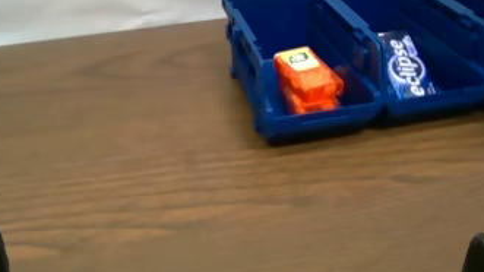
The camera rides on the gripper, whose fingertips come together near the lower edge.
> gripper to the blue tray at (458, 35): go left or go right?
Right.
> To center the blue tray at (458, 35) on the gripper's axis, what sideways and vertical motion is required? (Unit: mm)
Right: 186 millimeters, down: 74 millimeters.
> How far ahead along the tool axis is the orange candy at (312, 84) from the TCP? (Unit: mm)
288 millimeters.
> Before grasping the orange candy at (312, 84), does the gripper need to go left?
No.
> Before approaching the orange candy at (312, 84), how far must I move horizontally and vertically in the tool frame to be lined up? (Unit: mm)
Right: 54 millimeters, down: 101 millimeters.
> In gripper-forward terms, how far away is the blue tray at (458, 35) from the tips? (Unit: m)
0.338 meters.
